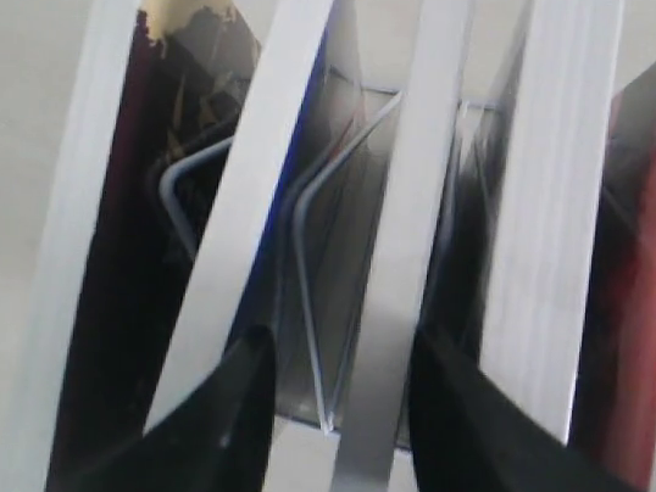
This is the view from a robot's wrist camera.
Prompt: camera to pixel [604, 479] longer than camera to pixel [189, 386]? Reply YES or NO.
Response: NO.

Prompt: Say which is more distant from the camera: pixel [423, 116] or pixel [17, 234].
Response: Of pixel [423, 116] and pixel [17, 234], the more distant from the viewpoint is pixel [17, 234].

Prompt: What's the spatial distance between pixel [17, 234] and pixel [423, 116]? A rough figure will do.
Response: The segment joining pixel [17, 234] and pixel [423, 116] has a length of 32 centimeters.

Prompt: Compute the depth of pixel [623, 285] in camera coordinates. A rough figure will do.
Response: Pixel [623, 285] has a depth from the camera of 14 centimeters.

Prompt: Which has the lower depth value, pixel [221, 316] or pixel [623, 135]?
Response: The nearer to the camera, of pixel [221, 316] and pixel [623, 135], is pixel [221, 316].

